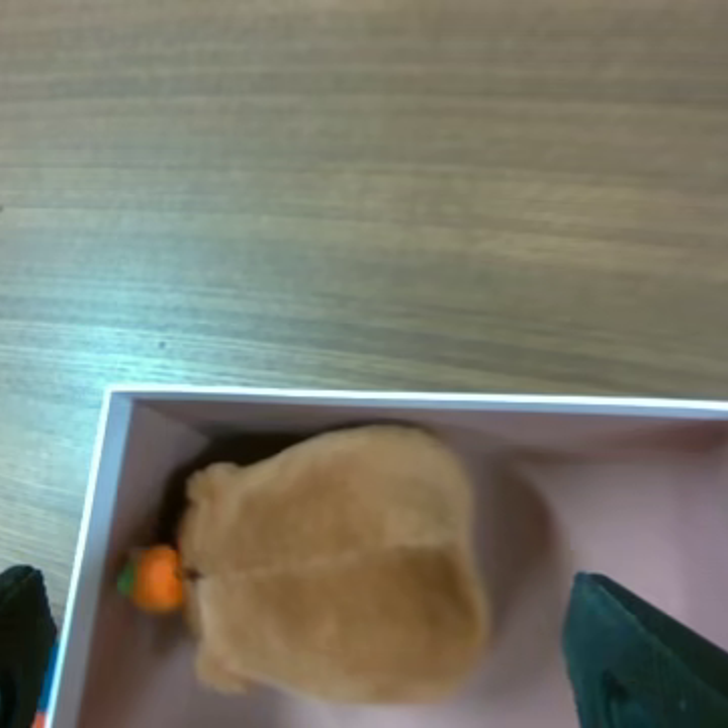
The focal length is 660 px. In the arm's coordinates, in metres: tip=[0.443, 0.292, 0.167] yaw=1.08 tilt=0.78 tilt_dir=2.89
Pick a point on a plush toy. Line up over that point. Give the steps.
Plush toy: at (326, 585)
Where the gripper would land: (385, 594)
Offset right in the image ≈ -0.017 m
Offset up in the image ≈ 0.002 m
Image right, in the arm's axes = (cos(yaw), sin(yaw)) = (cos(1.08), sin(1.08)) = (0.471, 0.882)
Image up, in the arm's axes = (-sin(yaw), cos(yaw)) = (-0.882, 0.471)
Move = offset right · image right + offset up · image up = -0.017 · (0.471, 0.882) + 0.002 · (-0.882, 0.471) = (-0.010, -0.014) m
Goal = tip + move = (0.443, 0.292) + (-0.010, -0.014) = (0.433, 0.278) m
Length of the move = √((-0.010)² + (-0.014)²) = 0.017 m
Lined up before the move (within 0.02 m)? 0.017 < 0.02, so yes
